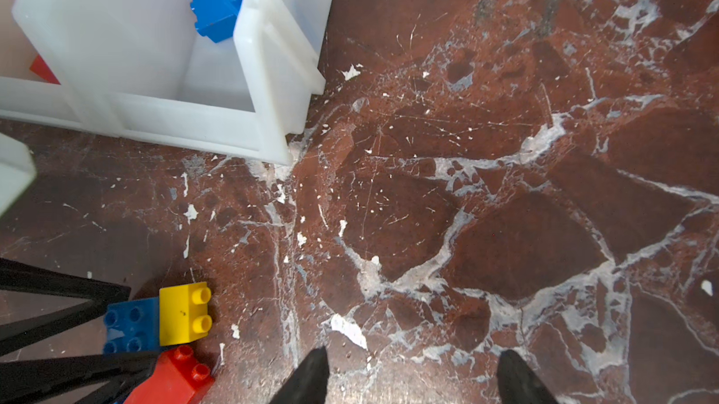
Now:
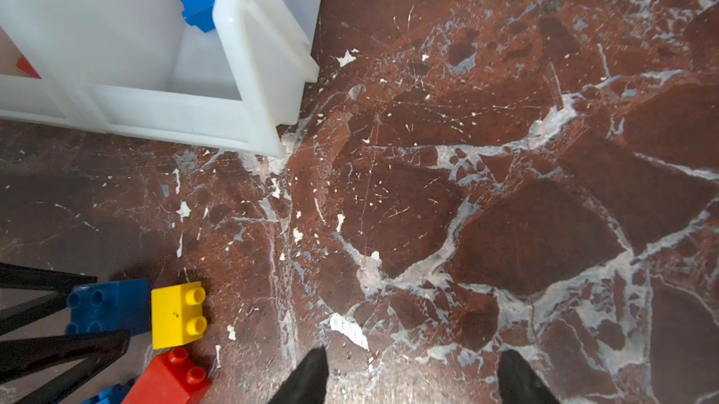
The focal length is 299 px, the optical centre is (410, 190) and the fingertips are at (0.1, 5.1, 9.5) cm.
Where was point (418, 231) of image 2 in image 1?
[416, 238]
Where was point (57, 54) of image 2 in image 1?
[77, 62]
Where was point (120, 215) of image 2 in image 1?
[128, 216]
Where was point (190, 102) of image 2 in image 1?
[204, 112]
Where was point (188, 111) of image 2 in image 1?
[202, 120]
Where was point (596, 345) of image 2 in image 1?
[579, 347]
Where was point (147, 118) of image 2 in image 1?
[161, 124]
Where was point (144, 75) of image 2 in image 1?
[156, 82]
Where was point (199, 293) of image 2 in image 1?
[205, 293]
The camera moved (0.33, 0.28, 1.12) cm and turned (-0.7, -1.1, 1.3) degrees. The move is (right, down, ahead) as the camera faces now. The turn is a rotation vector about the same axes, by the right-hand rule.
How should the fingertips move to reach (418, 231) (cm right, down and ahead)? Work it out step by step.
In image 1: (416, 238)
Lens distortion: small
With the camera's turn undone = (416, 238) rotated by (0.7, 1.1, -1.3) degrees = (423, 234)
Disparity in x = 423 − 418 = 5 px, too small to triangulate
Depth by eye ≈ 17.5 cm
Right of the camera ≈ 0.5 cm
Down from the camera ≈ 2.2 cm
Offset = (right, down, depth) − fingertips = (0.5, 2.2, 17.5) − (0.1, 5.1, 9.5) = (0.4, -2.9, 8.0) cm
Would closing now pinch that exact spot? no
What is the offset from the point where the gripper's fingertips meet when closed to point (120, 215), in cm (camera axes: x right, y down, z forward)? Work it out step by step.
In image 1: (128, 216)
Lens distortion: small
With the camera's turn undone = (128, 216) rotated by (0.7, 1.1, -1.3) degrees = (140, 218)
Disparity in x = 140 − 120 = 20 px
Pixels from centre = 140 − 410 = -270 px
Depth = (focal length × move right − pixels from centre × move ahead) ÷ disparity = (299 × 0.33 − (-270) × 1.12) ÷ 20 = (98.67 − (-302.4)) ÷ 20 = 401.07 ÷ 20 = 20.1 cm
Right of the camera = (x − centre x) × depth ÷ focal length = (120 − 410) × 20.1 ÷ 299 = -19.5 cm
Down from the camera = (y − centre y) × depth ÷ focal length = (215 − 190) × 20.1 ÷ 299 = 1.7 cm
Offset = (right, down, depth) − fingertips = (-19.5, 1.7, 20.1) − (0.1, 5.1, 9.5) = (-19.6, -3.4, 10.6) cm
Would closing now pinch that exact spot? no
